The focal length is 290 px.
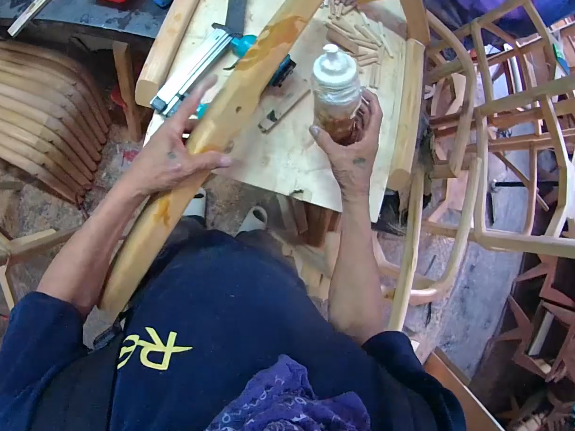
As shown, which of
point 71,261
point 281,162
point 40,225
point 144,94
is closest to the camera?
point 71,261

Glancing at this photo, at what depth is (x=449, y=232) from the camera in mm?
1079

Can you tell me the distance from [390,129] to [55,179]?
1076 millimetres

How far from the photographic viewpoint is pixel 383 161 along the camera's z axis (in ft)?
1.965

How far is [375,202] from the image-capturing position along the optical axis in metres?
0.611

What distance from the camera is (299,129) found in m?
0.539

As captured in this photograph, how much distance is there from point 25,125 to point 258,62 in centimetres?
85.4

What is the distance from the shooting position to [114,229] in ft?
1.044

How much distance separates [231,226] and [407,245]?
796 millimetres

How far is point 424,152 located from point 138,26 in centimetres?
93.6

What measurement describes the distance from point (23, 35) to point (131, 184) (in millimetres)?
938

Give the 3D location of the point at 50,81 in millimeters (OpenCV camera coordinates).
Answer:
(-767, -439, 645)

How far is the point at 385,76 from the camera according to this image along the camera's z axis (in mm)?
575

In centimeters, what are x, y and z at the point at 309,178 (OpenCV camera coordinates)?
(4.3, -6.8, 55.1)

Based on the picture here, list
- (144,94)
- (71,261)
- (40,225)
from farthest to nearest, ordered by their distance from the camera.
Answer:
1. (40,225)
2. (144,94)
3. (71,261)

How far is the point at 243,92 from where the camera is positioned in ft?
1.203

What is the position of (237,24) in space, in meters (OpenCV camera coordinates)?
(-0.081, -0.370, 0.473)

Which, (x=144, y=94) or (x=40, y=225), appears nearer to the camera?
(x=144, y=94)

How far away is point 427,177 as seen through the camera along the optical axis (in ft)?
3.122

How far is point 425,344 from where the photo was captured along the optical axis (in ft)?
5.710

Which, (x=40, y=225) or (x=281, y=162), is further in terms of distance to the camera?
(x=40, y=225)

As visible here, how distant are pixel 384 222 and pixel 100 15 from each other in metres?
0.994
